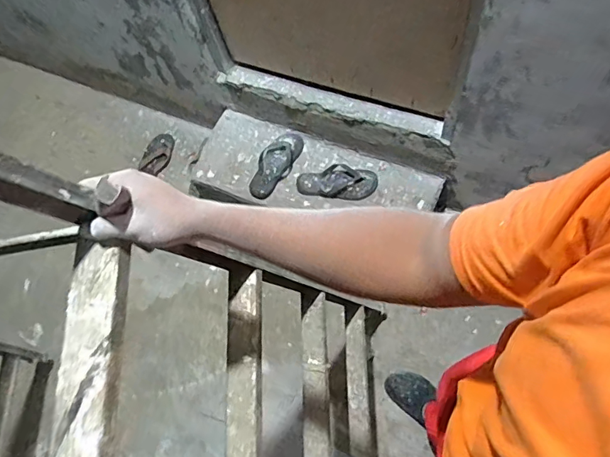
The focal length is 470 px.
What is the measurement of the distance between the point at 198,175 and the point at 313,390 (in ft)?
2.998

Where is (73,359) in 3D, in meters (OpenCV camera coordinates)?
(-0.223, 0.126, 0.453)

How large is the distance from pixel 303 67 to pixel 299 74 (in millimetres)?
39

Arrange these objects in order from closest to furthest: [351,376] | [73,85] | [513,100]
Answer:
[513,100] < [351,376] < [73,85]

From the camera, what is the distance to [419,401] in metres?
1.376

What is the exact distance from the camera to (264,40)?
1366 mm

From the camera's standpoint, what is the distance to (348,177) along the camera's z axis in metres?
1.480

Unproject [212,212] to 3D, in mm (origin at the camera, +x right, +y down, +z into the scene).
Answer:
(-95, -17, 487)

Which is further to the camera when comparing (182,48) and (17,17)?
(17,17)

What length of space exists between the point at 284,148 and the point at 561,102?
0.851 metres

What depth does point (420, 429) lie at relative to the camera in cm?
140.0

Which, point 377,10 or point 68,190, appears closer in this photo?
point 68,190

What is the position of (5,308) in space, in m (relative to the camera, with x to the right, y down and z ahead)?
(-1.050, 0.280, 1.652)

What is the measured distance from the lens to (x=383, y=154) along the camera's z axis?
4.837 ft

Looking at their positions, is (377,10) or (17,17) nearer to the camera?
(377,10)

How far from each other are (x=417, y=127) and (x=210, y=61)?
67.3 centimetres

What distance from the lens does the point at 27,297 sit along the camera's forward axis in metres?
1.722

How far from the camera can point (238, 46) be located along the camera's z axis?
142.9cm

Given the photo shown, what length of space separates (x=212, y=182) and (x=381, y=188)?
561 millimetres

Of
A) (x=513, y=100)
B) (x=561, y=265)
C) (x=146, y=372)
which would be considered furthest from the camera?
(x=146, y=372)

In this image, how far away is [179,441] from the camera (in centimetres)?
145.7

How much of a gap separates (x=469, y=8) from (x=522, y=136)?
1.103ft

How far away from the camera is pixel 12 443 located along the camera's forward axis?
1320 mm
